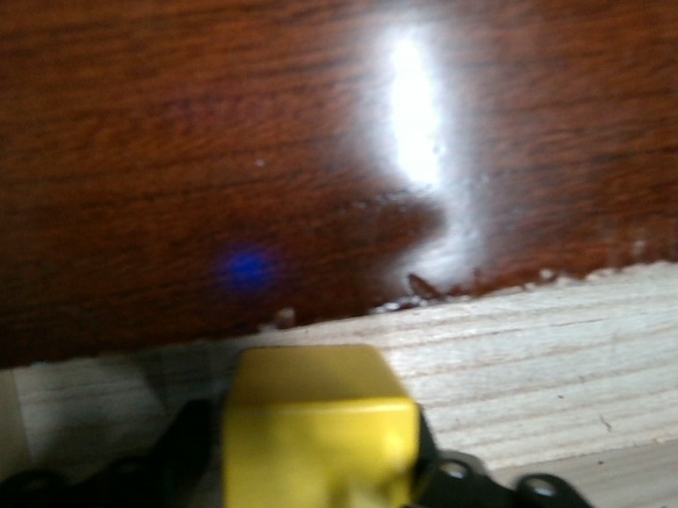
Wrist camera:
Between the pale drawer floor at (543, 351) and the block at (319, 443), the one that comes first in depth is the block.
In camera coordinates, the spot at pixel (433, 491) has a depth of four inches.
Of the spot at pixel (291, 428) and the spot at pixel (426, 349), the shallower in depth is the spot at pixel (291, 428).
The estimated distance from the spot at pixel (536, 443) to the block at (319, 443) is four inches.
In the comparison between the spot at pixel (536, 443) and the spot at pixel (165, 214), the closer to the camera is the spot at pixel (165, 214).
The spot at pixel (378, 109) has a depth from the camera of three inches.
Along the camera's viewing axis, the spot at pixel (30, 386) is six inches out.
